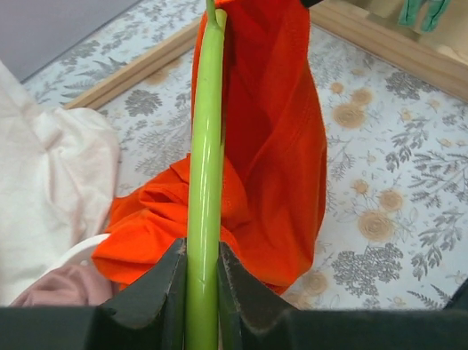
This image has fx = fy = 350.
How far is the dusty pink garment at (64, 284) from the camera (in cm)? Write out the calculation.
Real size ≈ 8.2 cm
Opposite edges: (31, 285), (115, 284)
Apparent size = √((115 - 31)² + (285 - 284)²) = 84 px
Distance from the camera = focal length · real size / apparent size = 350 · 8.2 / 84 = 34.2 cm
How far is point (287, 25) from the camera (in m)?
0.22
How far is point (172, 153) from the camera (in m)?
0.51
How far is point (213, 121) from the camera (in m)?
0.14
